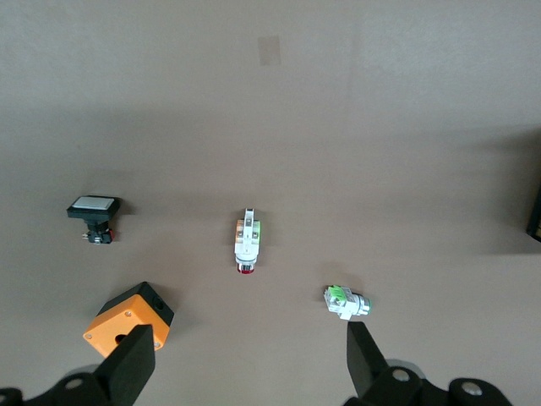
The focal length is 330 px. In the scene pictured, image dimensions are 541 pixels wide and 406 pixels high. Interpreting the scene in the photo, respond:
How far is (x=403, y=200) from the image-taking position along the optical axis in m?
0.435

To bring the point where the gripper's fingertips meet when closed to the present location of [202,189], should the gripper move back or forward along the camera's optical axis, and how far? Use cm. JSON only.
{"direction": "forward", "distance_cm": 25.3}

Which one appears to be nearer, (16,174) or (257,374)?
(16,174)

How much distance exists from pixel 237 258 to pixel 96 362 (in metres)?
0.306

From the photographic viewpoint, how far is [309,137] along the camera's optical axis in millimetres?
399

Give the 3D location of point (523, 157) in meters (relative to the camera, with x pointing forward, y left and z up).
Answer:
(0.421, -0.325, 0.064)

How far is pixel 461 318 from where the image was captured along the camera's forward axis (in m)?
0.513

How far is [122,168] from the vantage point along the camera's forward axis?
0.403 m

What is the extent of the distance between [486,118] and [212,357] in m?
0.515

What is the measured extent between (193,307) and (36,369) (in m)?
0.277

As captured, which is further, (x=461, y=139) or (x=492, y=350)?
(x=492, y=350)

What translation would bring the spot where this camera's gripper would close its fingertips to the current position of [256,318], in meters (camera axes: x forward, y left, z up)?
(0.331, 0.015, -0.107)

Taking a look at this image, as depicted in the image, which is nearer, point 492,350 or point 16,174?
point 16,174

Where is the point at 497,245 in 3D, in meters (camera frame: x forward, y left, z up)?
(0.468, -0.323, -0.056)

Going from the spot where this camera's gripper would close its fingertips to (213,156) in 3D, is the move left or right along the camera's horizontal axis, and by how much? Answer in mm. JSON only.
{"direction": "left", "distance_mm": 63}

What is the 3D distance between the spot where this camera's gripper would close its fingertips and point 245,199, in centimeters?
27.1

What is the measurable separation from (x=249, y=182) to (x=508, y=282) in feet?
1.377

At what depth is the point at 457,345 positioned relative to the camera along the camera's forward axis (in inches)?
21.02

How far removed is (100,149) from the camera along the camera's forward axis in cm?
39.3

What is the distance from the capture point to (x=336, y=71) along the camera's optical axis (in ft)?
1.224

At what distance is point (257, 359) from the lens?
524 millimetres

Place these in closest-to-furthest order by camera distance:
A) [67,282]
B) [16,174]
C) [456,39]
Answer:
[456,39] < [16,174] < [67,282]

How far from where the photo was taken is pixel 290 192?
16.70 inches

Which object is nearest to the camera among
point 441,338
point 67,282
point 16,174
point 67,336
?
point 16,174

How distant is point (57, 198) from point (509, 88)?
57.3cm

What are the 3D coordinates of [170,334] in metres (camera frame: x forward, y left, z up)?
(0.499, 0.157, -0.195)

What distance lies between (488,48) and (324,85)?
0.192 meters
